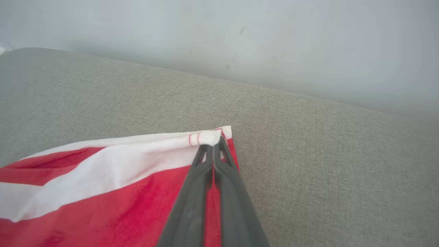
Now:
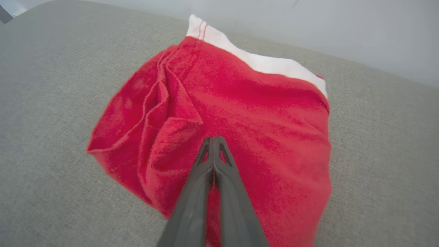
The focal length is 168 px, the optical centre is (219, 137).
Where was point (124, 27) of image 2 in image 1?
[60, 93]
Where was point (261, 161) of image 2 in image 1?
out of view
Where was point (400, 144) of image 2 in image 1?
[325, 225]
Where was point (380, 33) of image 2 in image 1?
[334, 58]
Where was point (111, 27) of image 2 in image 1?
[49, 94]
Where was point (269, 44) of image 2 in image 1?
[201, 96]
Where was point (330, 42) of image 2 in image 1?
[285, 70]
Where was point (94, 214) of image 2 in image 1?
out of view
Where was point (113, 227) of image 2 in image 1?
out of view
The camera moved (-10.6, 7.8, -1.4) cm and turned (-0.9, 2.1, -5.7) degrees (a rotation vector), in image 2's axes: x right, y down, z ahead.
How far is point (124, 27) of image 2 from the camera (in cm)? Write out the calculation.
In image 1: (60, 93)
Lens distortion: too large to triangulate
Depth: about 26.9 cm
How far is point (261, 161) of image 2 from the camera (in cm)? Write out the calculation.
In image 1: out of view, so can't triangulate
Depth: about 12.2 cm
